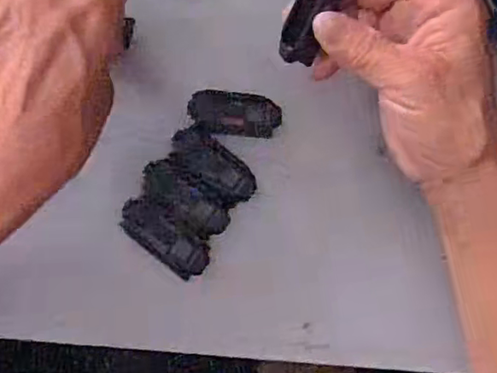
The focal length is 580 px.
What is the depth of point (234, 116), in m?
0.31
